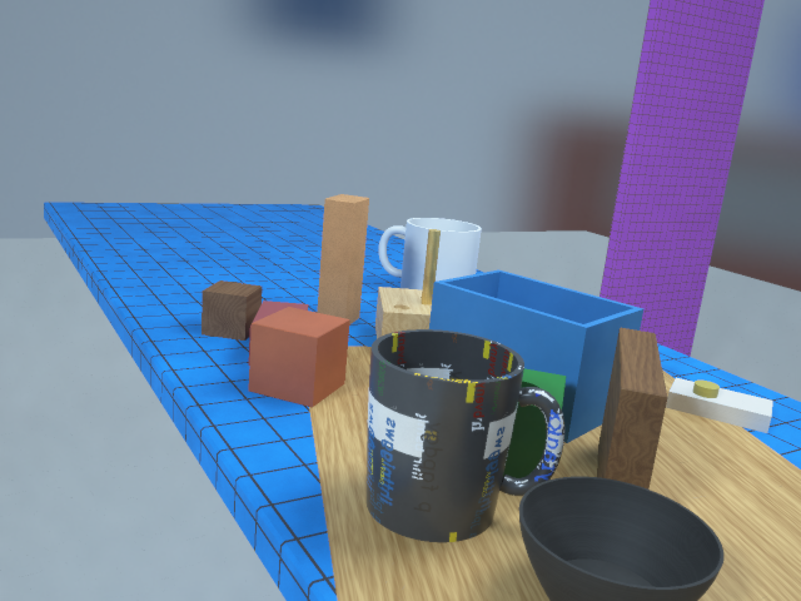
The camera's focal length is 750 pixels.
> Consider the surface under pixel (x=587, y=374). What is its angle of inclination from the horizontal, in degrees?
90 deg
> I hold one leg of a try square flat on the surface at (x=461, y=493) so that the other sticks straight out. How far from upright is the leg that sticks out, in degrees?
86 deg
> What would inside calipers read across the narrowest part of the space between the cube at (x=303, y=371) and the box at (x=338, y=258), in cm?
13.0cm
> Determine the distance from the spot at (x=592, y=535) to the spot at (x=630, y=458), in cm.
4.6cm
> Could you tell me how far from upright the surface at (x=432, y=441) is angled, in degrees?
3 deg
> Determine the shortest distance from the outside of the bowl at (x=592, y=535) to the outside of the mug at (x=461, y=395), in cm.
1.2cm
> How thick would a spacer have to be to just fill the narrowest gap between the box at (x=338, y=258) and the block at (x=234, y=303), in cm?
5.8cm
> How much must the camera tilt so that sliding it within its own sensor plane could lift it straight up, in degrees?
15 deg
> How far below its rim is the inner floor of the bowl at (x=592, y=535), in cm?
3.8cm
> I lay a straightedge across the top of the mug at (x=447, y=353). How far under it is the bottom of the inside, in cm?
8.6cm
